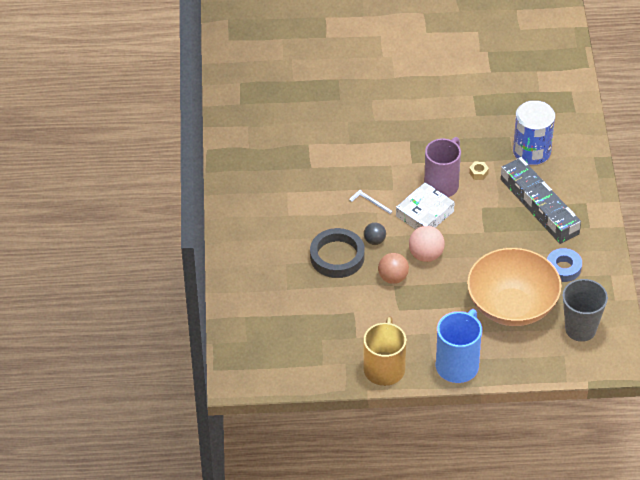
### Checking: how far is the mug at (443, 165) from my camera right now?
Somewhere near 4.05 m.

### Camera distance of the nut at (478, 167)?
Roughly 4.16 m from the viewpoint.

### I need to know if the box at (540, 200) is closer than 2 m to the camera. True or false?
false

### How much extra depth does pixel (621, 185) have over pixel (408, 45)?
0.94 m, approximately.

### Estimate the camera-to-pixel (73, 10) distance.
Estimated at 5.75 m.

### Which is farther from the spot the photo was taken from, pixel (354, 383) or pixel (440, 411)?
It would be pixel (440, 411).

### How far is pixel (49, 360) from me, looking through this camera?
Roughly 5.00 m from the viewpoint.

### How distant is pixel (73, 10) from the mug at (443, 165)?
Approximately 1.98 m.

